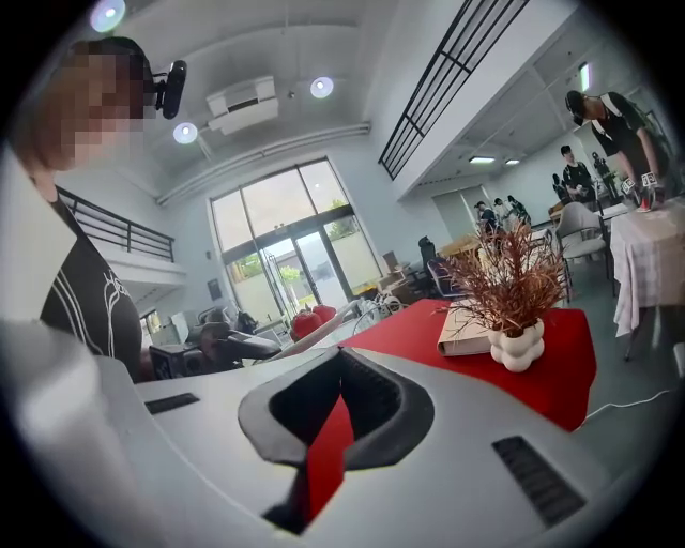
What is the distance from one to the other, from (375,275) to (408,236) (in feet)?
4.137

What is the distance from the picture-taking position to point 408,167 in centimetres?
294.0

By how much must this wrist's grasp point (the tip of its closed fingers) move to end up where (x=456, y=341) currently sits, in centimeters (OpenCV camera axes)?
(26.3, 11.0, 19.8)

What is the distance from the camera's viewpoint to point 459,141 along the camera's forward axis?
6.639ft

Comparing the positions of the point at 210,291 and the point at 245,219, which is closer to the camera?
the point at 210,291

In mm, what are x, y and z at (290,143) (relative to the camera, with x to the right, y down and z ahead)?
(-1296, -3103, 3276)

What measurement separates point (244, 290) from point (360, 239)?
2953 mm

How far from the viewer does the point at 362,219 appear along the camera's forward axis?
11.990 ft

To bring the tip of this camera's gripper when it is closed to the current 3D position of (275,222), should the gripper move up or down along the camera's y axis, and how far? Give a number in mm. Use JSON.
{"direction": "up", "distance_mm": 1190}

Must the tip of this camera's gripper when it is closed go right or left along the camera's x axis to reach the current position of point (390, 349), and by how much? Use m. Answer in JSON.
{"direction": "right", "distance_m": 0.160}

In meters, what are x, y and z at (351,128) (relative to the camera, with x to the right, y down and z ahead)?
(0.220, -3.786, 3.517)

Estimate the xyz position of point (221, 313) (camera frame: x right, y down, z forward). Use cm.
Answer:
(-232.0, 81.5, 258.7)

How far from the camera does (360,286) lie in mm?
3708

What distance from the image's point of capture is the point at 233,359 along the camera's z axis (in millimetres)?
184

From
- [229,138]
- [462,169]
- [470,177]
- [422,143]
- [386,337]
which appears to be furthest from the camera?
[470,177]

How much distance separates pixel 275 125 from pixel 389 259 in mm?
4428

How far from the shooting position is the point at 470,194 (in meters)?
4.229

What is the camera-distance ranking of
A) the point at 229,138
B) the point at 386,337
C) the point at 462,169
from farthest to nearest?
the point at 462,169 → the point at 229,138 → the point at 386,337

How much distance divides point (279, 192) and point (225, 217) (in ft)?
4.989

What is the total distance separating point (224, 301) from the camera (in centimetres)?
292.6

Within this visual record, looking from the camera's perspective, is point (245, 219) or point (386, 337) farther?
point (245, 219)

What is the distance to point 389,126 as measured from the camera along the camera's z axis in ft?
9.636

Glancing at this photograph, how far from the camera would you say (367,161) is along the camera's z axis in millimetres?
3842

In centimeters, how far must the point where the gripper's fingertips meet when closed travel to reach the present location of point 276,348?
12.1

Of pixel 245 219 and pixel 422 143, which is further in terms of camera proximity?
pixel 245 219

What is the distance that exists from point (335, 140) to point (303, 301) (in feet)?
14.031

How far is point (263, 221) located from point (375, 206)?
105.98 inches
